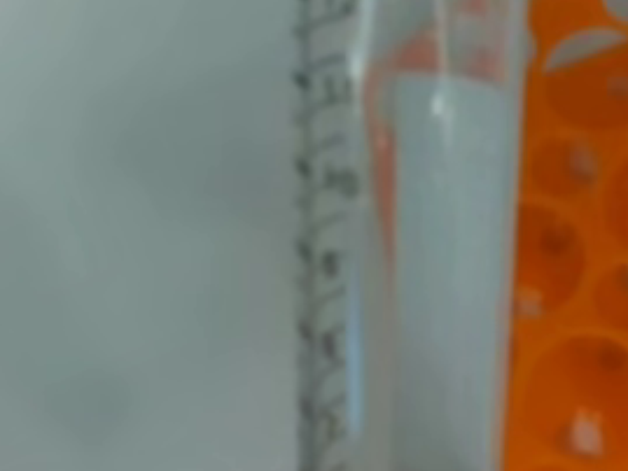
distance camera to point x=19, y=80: 15 in
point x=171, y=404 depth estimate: 14 in
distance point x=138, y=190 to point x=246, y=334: 2 in
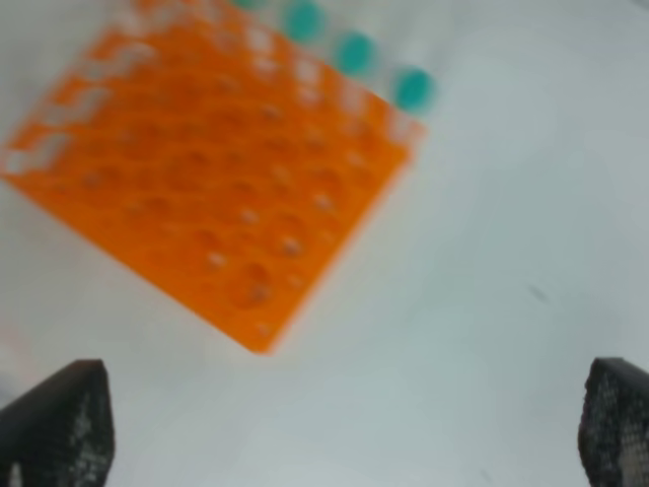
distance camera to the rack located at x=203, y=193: 14 in
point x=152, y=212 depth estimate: 14 in
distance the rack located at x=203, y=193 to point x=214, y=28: 4 in
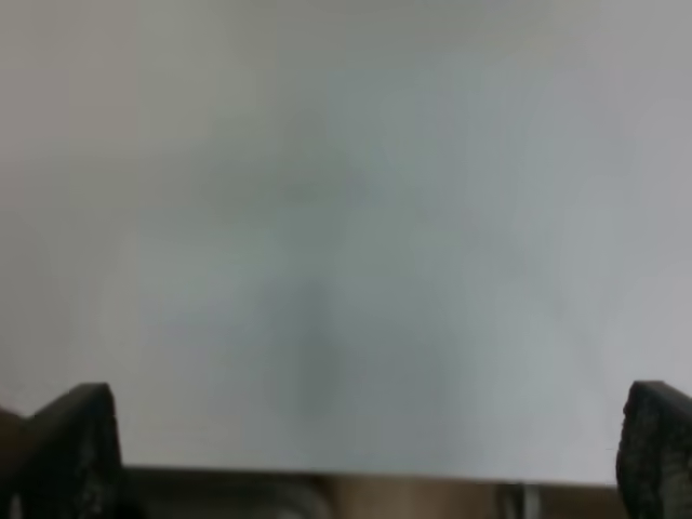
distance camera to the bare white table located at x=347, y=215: 12 in
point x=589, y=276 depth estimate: 12 in
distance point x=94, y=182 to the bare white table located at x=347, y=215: 5 in
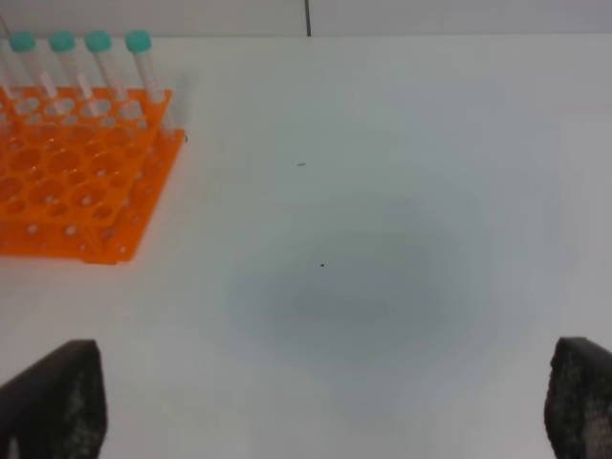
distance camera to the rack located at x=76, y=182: 19 in
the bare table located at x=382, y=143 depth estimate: 22 in
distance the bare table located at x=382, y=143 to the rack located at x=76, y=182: 11 in
